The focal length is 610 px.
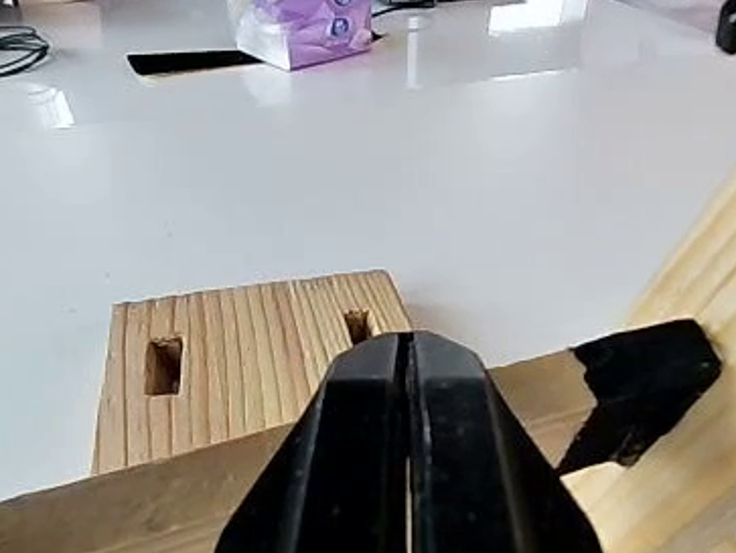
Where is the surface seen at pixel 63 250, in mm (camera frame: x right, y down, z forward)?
(-179, -15, 373)

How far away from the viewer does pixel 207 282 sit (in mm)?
350

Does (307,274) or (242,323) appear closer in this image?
(242,323)

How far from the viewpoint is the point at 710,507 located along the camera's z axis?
11.1 centimetres

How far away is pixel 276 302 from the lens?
28.0cm

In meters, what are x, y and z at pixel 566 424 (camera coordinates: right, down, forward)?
(0.034, 0.025, 0.103)

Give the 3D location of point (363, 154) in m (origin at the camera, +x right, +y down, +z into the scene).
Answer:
(-0.003, -0.096, 0.495)

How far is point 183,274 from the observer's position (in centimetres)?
35.5

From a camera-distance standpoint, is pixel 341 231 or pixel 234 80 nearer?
pixel 341 231

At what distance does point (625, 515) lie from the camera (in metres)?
0.129

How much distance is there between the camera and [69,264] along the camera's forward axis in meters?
0.361

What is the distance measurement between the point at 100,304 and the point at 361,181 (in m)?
0.205

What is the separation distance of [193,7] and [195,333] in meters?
0.723

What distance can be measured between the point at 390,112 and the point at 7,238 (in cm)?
33.1

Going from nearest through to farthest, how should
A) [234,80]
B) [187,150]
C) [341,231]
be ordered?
1. [341,231]
2. [187,150]
3. [234,80]

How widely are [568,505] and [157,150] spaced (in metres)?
0.483

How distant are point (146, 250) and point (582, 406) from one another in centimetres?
32.4

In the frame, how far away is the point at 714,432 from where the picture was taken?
108mm

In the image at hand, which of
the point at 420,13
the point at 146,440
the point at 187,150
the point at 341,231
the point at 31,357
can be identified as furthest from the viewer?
the point at 420,13

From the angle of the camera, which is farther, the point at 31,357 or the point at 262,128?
the point at 262,128

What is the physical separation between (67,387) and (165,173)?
0.218 meters

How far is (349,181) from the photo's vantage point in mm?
457

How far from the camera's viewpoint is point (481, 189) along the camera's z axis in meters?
0.453
